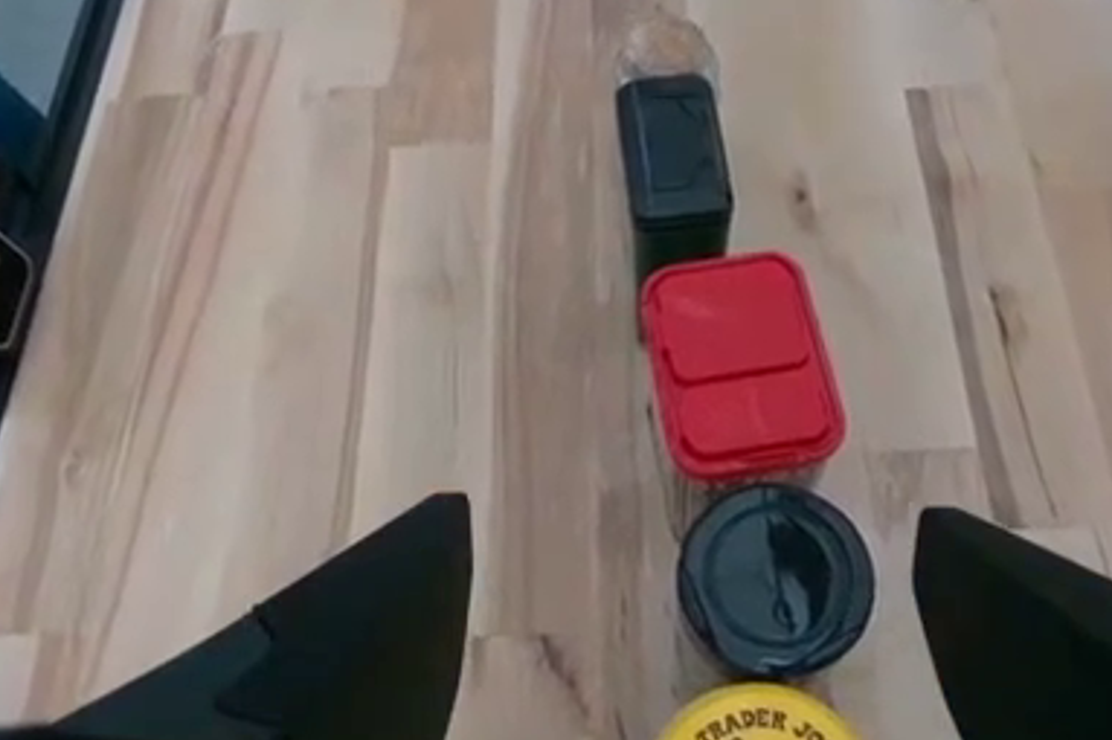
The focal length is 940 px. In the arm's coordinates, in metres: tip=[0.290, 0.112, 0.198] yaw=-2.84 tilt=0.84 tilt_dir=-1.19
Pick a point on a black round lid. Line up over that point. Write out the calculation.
Black round lid: pixel (776, 587)
Spot straight below the gripper: (705, 686)
Gap right in the image ≈ 0.017 m
Gap up in the image ≈ 0.021 m
Image right, in the arm's axes = (cos(yaw), sin(yaw)) = (cos(-2.84), sin(-2.84)) = (-0.955, -0.297)
Image up, in the arm's axes = (-sin(yaw), cos(yaw)) = (0.297, -0.955)
Move = gap right × image right + gap up × image up = 0.017 × (-0.955, -0.297) + 0.021 × (0.297, -0.955) = (-0.010, -0.025) m
Target = tip + move = (0.290, 0.112) + (-0.010, -0.025) = (0.280, 0.087) m
Length of the move = √((-0.010)² + (-0.025)²) = 0.027 m
Already lined up (within 0.02 m)? 0.027 ≥ 0.02, so no
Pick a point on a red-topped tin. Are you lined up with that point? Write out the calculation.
Red-topped tin: pixel (744, 390)
Spot straight below the gripper: (705, 686)
Gap right in the image ≈ 0.015 m
Gap up in the image ≈ 0.081 m
Image right, in the arm's axes = (cos(yaw), sin(yaw)) = (cos(-2.84), sin(-2.84)) = (-0.955, -0.297)
Image up, in the arm's axes = (-sin(yaw), cos(yaw)) = (0.297, -0.955)
Move = gap right × image right + gap up × image up = 0.015 × (-0.955, -0.297) + 0.081 × (0.297, -0.955) = (0.010, -0.082) m
Target = tip + move = (0.290, 0.112) + (0.010, -0.082) = (0.300, 0.030) m
Length of the move = √(0.010² + (-0.082)²) = 0.083 m
Lined up (within 0.02 m)? 0.083 ≥ 0.02, so no
